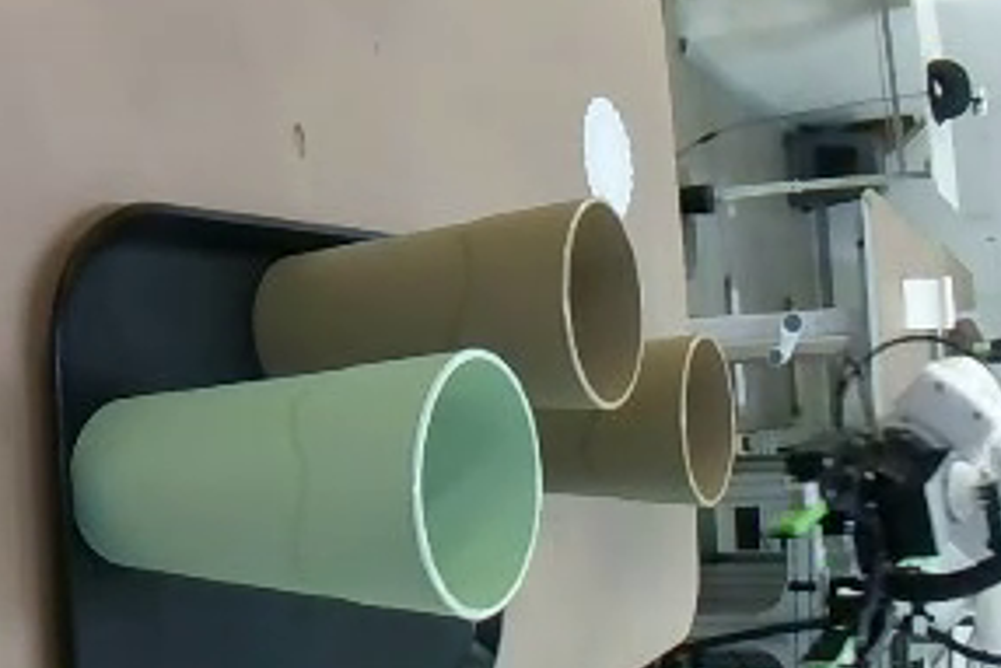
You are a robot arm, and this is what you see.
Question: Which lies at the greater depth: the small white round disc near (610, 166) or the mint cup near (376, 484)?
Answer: The small white round disc

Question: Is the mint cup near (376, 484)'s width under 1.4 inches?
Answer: No

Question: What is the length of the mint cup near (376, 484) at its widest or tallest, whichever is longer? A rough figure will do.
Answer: Around 17 centimeters

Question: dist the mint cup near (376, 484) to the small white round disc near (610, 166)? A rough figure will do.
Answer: Around 63 centimeters

